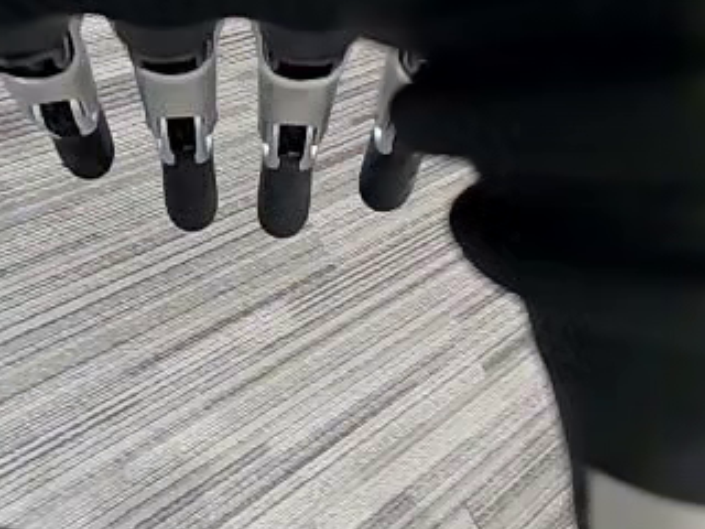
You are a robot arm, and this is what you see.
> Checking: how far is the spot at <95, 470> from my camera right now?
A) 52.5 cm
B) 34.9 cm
A
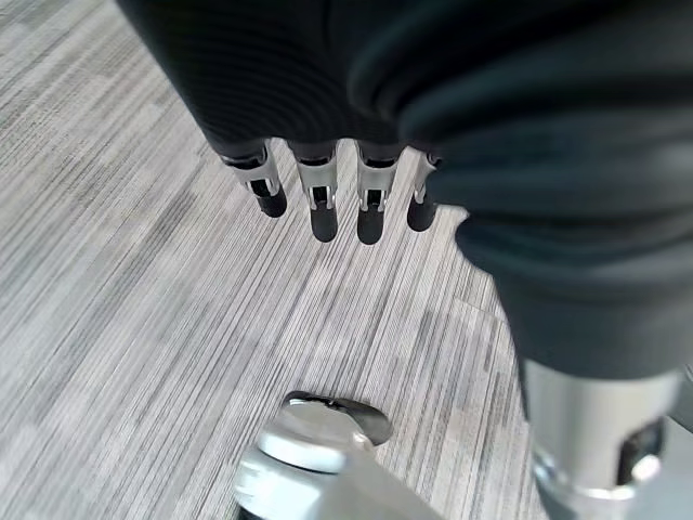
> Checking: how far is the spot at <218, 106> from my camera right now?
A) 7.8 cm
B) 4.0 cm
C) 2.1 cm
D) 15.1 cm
A
